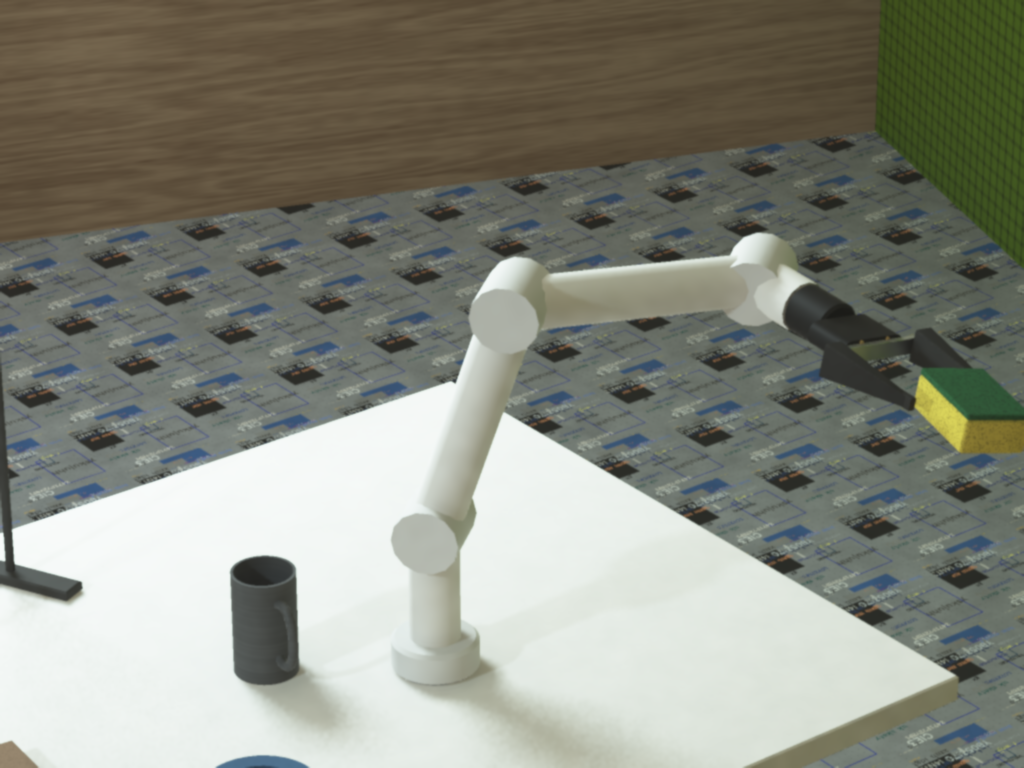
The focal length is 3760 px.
Input: How long is the mug physically? In centimeters, please.
Output: 13
